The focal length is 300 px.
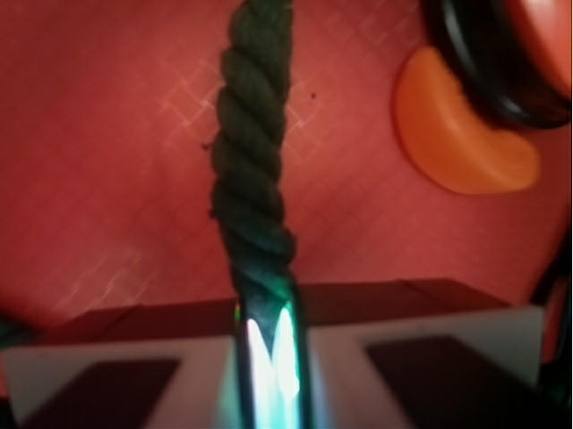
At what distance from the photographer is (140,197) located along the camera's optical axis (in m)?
0.087

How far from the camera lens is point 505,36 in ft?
0.231

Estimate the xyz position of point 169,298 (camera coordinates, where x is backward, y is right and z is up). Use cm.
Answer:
(-9.7, -3.4, -2.6)

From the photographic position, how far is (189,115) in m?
0.083

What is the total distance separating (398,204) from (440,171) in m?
0.016

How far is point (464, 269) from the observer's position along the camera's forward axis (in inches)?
4.38

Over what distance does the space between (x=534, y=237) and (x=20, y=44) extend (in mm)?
191

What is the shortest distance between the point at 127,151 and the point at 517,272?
155 mm

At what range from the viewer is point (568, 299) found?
12.4 centimetres

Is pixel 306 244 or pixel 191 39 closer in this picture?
pixel 191 39

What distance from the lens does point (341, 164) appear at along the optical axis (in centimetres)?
9.3

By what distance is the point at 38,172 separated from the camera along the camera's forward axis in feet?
0.267

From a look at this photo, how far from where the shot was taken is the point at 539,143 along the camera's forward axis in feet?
0.337

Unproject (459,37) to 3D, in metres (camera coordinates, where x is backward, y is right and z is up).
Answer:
(-0.078, 0.053, 0.052)

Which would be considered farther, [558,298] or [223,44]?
[558,298]

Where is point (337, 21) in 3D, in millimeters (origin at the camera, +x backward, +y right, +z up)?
(-82, 19, 57)

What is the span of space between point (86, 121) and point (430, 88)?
9.7cm

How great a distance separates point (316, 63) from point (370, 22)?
0.81 inches

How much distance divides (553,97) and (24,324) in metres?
0.182

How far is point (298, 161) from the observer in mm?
91

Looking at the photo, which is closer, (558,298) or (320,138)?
(320,138)
